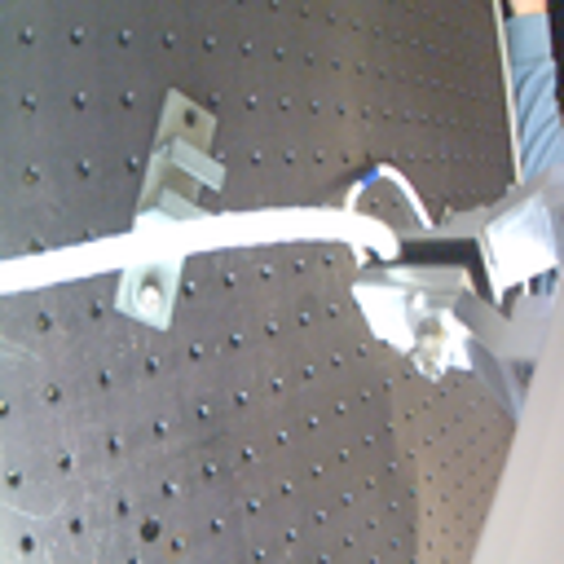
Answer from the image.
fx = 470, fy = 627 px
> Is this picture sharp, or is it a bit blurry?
It is somewhat blurry, and the brightest parts are washed out.
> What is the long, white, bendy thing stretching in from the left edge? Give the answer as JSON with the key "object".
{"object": "cable"}
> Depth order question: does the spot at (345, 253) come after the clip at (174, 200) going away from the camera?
yes
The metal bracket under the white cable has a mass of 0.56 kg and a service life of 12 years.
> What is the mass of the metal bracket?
0.56 kg
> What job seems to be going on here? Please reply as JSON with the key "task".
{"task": "routing or handling a cable on a perforated board"}
